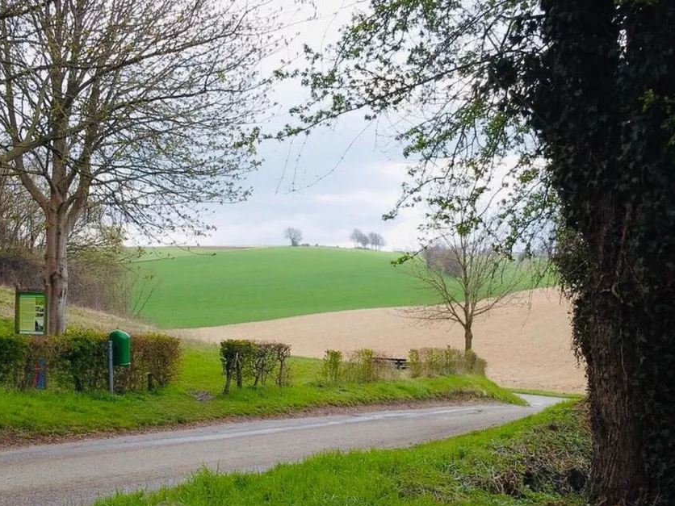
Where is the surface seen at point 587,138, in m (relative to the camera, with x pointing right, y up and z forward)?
(2.01, 0.92, 6.01)

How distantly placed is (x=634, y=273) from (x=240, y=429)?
8849 millimetres

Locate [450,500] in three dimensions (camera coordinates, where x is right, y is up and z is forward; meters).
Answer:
(0.93, -2.06, 5.83)

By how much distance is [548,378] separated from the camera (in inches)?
1551

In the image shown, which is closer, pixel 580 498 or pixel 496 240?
pixel 580 498

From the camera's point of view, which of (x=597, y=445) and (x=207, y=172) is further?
(x=207, y=172)

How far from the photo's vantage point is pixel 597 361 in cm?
592

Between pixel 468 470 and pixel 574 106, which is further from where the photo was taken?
pixel 468 470

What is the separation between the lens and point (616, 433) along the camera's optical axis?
5.74m

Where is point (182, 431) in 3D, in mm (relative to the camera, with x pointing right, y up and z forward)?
(-2749, -3170, 12175)

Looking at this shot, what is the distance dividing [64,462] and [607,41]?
7.65 meters

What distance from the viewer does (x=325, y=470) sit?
7.19 meters

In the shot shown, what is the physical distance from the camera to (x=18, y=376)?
1238cm

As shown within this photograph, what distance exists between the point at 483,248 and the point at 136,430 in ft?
65.9

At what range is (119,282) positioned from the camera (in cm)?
3510

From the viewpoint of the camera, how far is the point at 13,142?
16.3 metres

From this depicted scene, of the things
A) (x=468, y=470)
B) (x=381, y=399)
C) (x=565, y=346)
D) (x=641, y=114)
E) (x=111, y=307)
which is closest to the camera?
(x=641, y=114)

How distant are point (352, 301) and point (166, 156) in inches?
1893

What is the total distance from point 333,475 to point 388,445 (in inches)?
196

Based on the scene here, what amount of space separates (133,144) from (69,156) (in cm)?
141

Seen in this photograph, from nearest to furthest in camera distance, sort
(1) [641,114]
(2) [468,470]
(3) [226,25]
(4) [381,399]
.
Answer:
(1) [641,114] → (2) [468,470] → (3) [226,25] → (4) [381,399]

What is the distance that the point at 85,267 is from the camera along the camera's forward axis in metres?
32.0

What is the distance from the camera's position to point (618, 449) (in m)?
5.70
